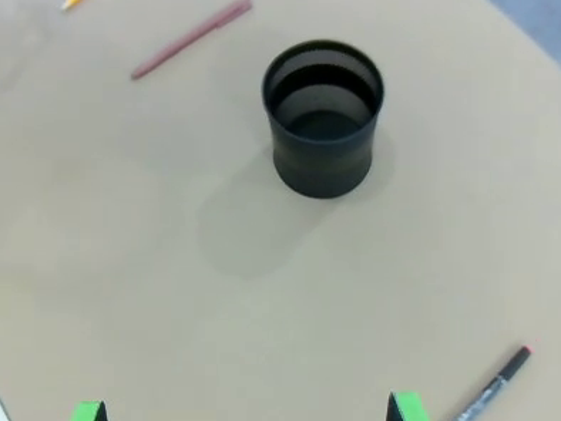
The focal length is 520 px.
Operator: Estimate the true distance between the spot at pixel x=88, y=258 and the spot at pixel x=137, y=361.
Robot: ~10.0 cm
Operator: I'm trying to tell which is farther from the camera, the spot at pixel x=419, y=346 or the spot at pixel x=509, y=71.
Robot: The spot at pixel x=509, y=71
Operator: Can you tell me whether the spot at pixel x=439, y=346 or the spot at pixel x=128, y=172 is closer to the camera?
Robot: The spot at pixel x=439, y=346
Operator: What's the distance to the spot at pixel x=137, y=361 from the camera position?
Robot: ~38.6 cm
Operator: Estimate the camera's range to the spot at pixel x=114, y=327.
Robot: ~39.7 cm
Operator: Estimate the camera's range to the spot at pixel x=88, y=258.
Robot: ~41.9 cm
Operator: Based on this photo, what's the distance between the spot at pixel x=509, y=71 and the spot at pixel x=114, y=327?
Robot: ~42.3 cm
